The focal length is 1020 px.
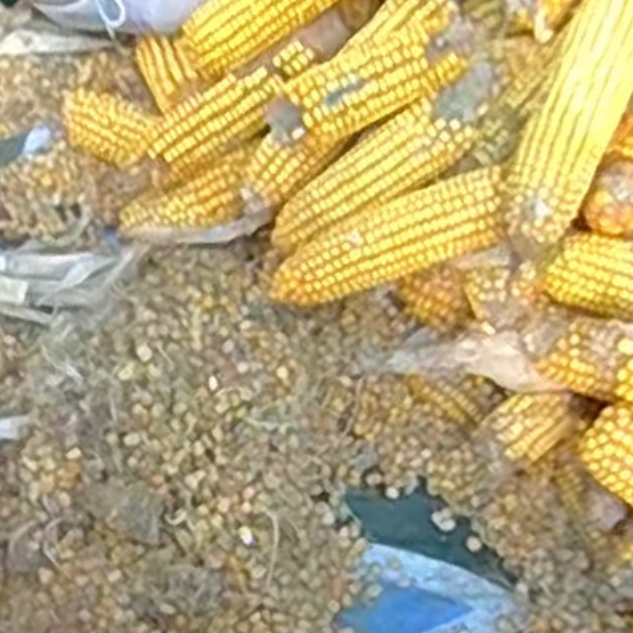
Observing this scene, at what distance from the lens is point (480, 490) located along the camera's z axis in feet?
2.407

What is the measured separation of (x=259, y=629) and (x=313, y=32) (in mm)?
423

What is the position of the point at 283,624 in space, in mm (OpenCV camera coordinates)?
(-21, 202, 652)

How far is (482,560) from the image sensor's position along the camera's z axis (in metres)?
0.722

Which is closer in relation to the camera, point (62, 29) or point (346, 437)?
point (346, 437)

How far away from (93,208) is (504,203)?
353 mm

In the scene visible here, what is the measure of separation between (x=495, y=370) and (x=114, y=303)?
26.7 cm

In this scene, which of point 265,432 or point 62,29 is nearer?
point 265,432

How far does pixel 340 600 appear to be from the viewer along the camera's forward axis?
2.248ft

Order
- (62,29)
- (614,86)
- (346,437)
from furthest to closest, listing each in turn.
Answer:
(62,29)
(346,437)
(614,86)

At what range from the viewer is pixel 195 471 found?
0.669 metres

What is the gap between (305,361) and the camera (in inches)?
29.69

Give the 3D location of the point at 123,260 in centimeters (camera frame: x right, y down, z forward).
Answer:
(-13.5, -3.9, 71.2)

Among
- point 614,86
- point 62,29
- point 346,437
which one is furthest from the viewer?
point 62,29

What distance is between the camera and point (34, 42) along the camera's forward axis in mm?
885

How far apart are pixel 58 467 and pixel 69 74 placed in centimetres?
38.2

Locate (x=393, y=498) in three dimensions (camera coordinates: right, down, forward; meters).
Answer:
(0.056, 0.134, 0.746)

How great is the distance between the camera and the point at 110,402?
661mm

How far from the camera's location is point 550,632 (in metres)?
0.681

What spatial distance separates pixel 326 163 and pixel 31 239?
0.858ft

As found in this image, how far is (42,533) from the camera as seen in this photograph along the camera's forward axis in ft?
2.096

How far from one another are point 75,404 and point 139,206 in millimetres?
202
